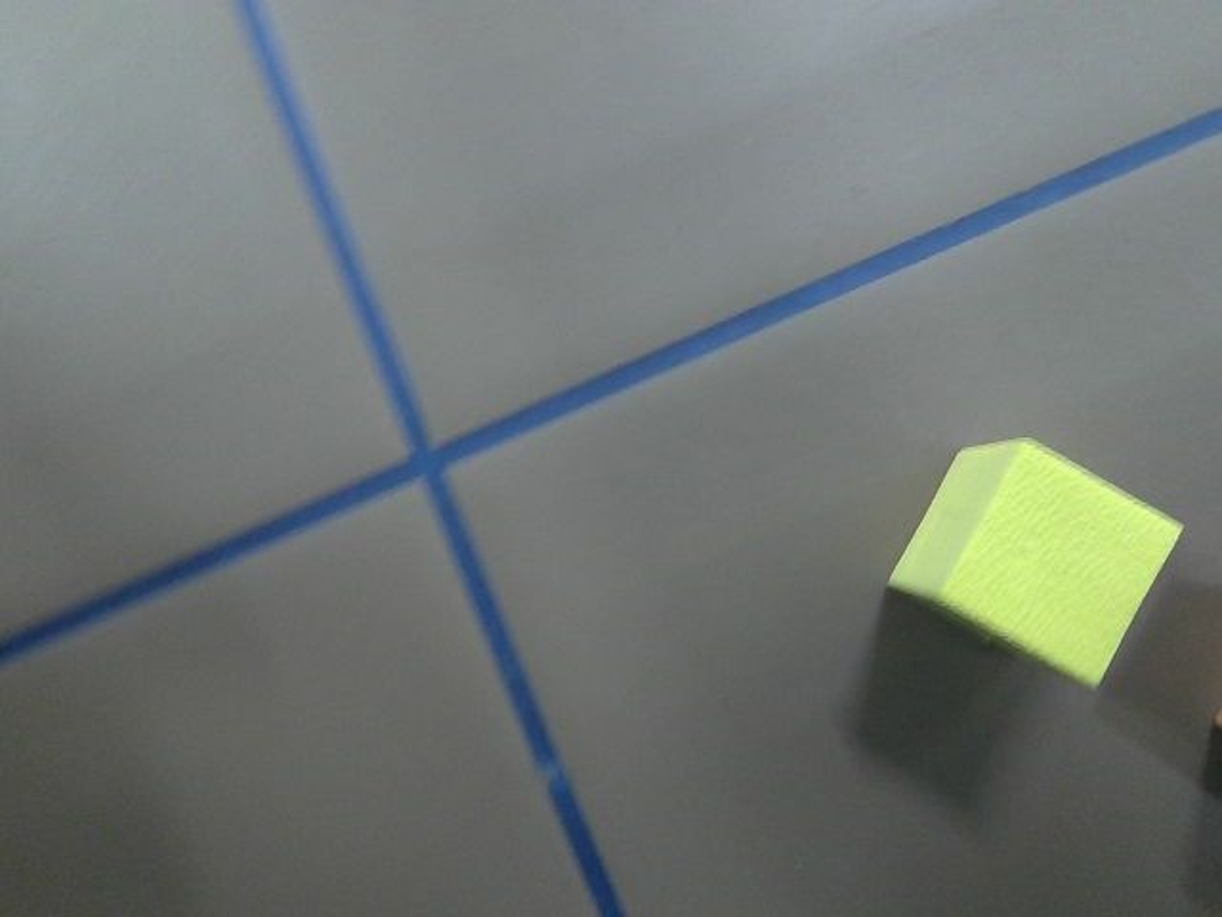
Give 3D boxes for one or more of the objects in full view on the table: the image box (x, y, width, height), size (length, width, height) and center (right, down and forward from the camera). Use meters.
1. yellow-green cube: [890, 439, 292, 247]; [0.064, 0.063, 0.063]; [0.148, 0.035, 0.324] m

